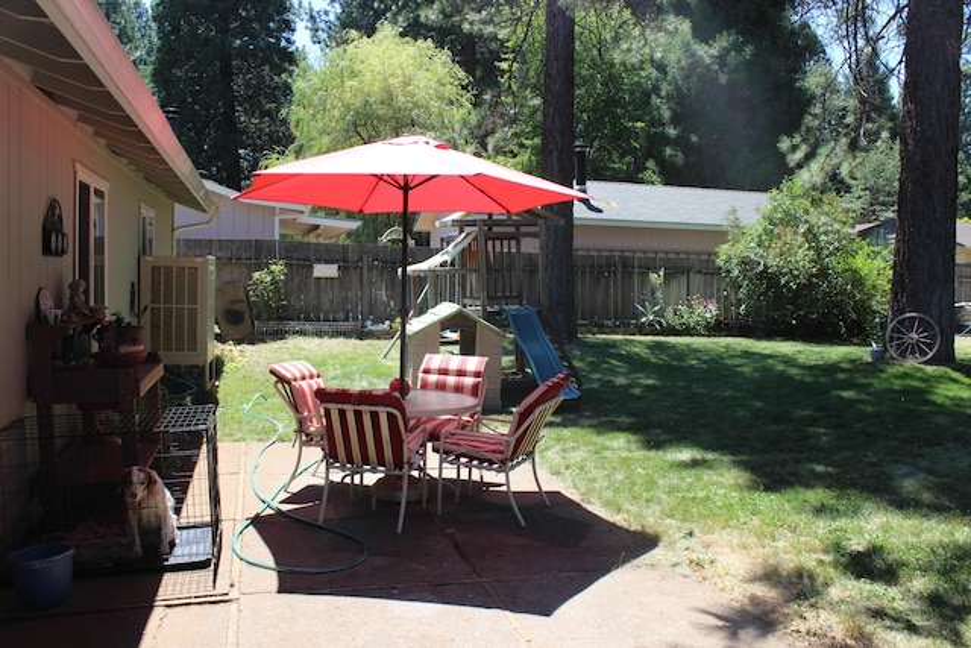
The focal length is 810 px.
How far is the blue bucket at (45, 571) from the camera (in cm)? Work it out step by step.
Edges: (10, 569), (73, 569)
Physical size ≈ 27.8 cm
Apparent size = 73 - 10 = 63 px
Distance = focal length * physical size / apparent size = 810 * 27.8 / 63 = 357.4 cm
